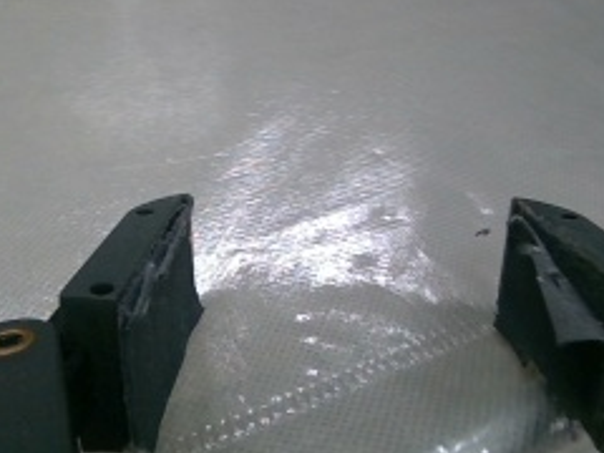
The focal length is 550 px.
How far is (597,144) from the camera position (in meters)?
0.228

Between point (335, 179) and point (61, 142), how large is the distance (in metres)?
0.103

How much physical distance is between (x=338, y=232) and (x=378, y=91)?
0.089 m

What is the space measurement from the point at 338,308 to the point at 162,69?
144mm

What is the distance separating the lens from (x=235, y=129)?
0.710 ft

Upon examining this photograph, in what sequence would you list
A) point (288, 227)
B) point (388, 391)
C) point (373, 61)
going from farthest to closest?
point (373, 61) > point (288, 227) > point (388, 391)

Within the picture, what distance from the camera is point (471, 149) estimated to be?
0.218 meters

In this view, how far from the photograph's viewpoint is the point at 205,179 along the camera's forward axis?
0.194 meters

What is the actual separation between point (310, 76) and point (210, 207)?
0.094 metres

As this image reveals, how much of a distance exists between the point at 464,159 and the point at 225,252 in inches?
4.03

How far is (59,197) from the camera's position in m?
0.183

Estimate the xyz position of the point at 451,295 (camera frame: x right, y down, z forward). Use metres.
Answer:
(0.045, 0.021, 0.165)

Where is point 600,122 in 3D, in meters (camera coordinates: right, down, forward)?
(0.132, -0.046, 0.240)

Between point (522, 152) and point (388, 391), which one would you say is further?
point (522, 152)

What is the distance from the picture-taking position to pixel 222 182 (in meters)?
0.195

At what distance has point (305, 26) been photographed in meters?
0.279

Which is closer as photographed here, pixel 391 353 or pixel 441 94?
pixel 391 353

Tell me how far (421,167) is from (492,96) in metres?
0.069

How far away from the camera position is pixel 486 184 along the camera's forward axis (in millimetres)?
203

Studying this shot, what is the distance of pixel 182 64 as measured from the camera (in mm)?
247

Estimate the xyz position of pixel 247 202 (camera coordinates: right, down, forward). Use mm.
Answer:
(-19, -8, 189)

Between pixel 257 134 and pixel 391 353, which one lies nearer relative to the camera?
pixel 391 353

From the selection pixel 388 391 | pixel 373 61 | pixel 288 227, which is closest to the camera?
pixel 388 391
